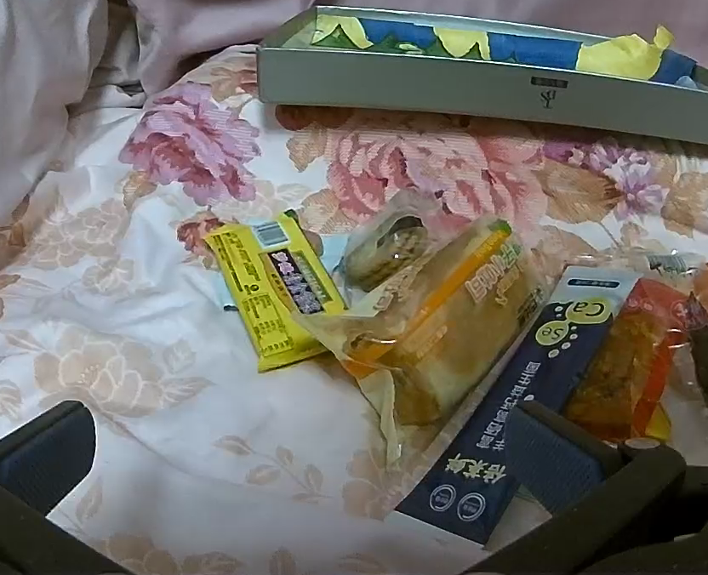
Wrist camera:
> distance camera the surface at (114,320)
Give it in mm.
About 319mm from the camera.
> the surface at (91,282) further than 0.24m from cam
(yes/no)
Yes.
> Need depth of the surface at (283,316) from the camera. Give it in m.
Somewhere near 0.309m.
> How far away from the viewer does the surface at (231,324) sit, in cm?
The depth is 32.4cm.
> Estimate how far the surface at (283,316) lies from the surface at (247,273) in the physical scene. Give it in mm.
Straight line: 37mm.
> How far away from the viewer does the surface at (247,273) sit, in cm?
The surface at (247,273) sits about 32.9cm away.
